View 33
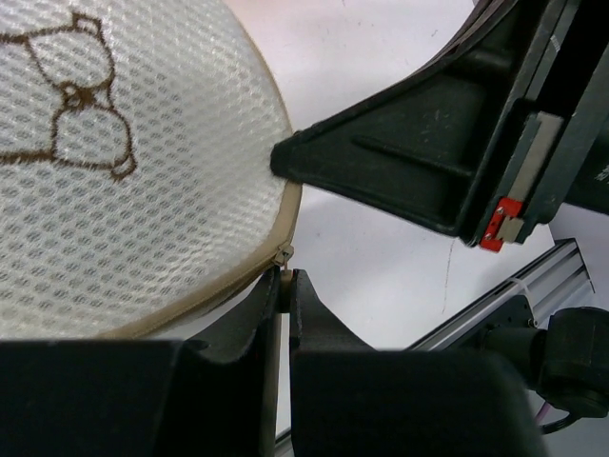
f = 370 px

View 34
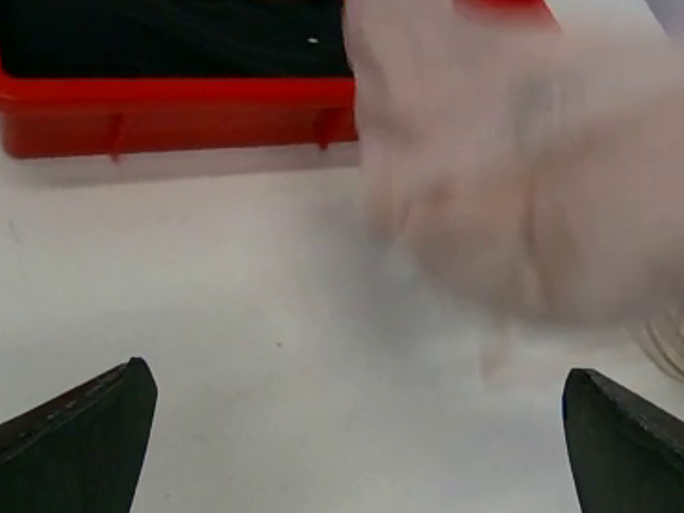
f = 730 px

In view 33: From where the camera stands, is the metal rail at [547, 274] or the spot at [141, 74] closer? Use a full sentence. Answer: In the depth comparison of the metal rail at [547, 274] and the spot at [141, 74], the closer one is the spot at [141, 74].
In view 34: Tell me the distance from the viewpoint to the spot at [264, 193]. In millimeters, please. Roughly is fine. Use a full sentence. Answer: The distance between the lens and the spot at [264, 193] is 493 mm.
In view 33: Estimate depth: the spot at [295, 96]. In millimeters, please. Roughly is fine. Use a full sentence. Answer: Measured from the camera, the spot at [295, 96] is 354 mm away.
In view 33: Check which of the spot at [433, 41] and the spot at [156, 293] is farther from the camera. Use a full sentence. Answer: Of the spot at [433, 41] and the spot at [156, 293], the more distant from the viewpoint is the spot at [433, 41].
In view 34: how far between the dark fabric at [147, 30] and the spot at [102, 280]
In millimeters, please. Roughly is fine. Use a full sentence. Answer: The straight-line distance between the dark fabric at [147, 30] and the spot at [102, 280] is 164 mm.
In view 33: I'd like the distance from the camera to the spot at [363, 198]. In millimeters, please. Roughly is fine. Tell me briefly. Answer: The spot at [363, 198] sits 153 mm from the camera.
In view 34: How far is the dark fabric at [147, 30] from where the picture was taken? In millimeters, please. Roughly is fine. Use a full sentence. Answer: The dark fabric at [147, 30] has a depth from the camera of 470 mm.
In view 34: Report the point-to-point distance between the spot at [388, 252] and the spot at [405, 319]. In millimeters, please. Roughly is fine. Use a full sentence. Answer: The distance from the spot at [388, 252] to the spot at [405, 319] is 50 mm.
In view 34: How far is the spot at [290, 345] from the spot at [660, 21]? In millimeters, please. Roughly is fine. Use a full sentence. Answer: Taking depth into account, the spot at [290, 345] and the spot at [660, 21] are 710 mm apart.
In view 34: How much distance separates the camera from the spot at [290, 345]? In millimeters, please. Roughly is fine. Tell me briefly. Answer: The scene depth at the spot at [290, 345] is 448 mm.
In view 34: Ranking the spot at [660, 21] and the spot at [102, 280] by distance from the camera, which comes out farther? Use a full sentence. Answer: For the spot at [660, 21] versus the spot at [102, 280], the deeper object is the spot at [660, 21].
